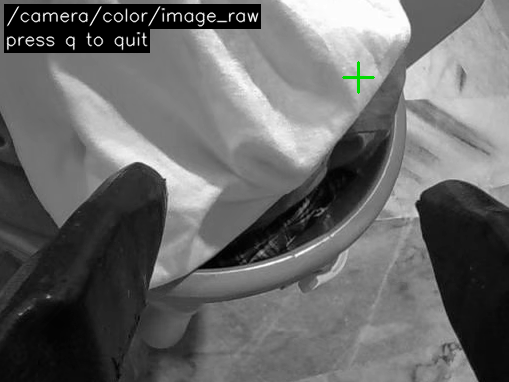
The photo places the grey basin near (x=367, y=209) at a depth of 25.8 cm.
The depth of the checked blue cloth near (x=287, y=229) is 25.3 cm.
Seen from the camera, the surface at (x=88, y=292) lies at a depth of 6.2 cm.
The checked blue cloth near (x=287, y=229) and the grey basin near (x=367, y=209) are 5.3 cm apart.
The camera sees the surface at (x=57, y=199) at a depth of 17.0 cm.
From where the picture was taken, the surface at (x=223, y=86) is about 15.1 cm away.
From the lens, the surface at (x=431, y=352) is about 89.6 cm away.
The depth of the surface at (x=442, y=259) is 9.5 cm.
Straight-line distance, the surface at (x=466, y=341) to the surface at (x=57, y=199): 15.4 cm.
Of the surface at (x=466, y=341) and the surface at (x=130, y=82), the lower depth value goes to the surface at (x=466, y=341).
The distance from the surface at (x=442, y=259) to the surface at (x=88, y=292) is 7.6 cm.
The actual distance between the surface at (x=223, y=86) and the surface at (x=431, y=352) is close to 93.4 cm.
